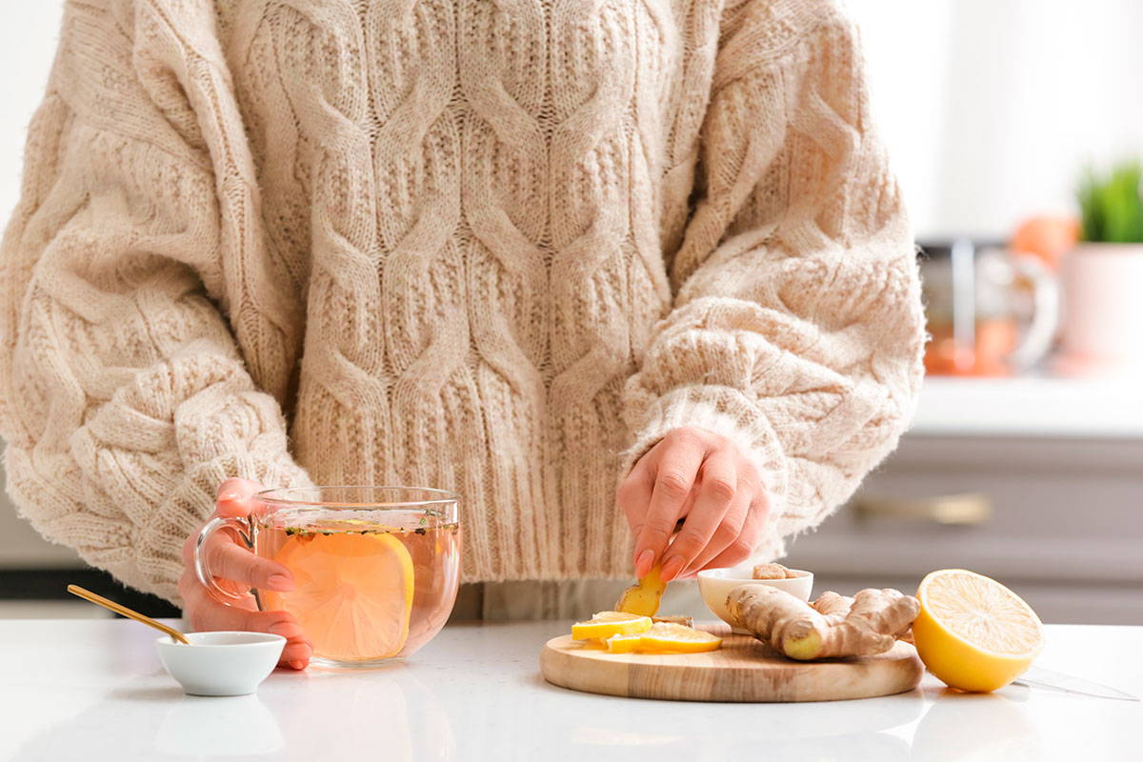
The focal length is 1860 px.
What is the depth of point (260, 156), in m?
1.274
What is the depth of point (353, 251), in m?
1.235
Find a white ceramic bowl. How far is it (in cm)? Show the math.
Pixel: (221, 662)
Edges: (162, 664), (280, 657)
Size in the image = sqrt((280 - 162)^2 + (664 - 657)^2) = 118 px
Actual size ≈ 5.9 cm
Depth = focal length * actual size / size in the image = 1860 * 5.9 / 118 = 93.0 cm
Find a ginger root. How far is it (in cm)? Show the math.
Pixel: (824, 619)
Edges: (731, 614), (911, 624)
Size in the image = sqrt((911 - 731)^2 + (624 - 614)^2) = 180 px
Actual size ≈ 9.3 cm
Depth = focal length * actual size / size in the image = 1860 * 9.3 / 180 = 96.1 cm
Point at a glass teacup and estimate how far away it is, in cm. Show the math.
Pixel: (354, 567)
Edges: (199, 539), (457, 583)
Size in the image = sqrt((457 - 199)^2 + (583 - 539)^2) = 262 px
Actual size ≈ 13.6 cm
Depth = focal length * actual size / size in the image = 1860 * 13.6 / 262 = 96.5 cm
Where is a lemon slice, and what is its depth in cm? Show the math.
Pixel: (350, 593)
Edges: (287, 542), (405, 639)
Size in the image = sqrt((405 - 287)^2 + (639 - 542)^2) = 153 px
Actual size ≈ 7.9 cm
Depth = focal length * actual size / size in the image = 1860 * 7.9 / 153 = 96.0 cm
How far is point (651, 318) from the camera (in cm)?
126.2
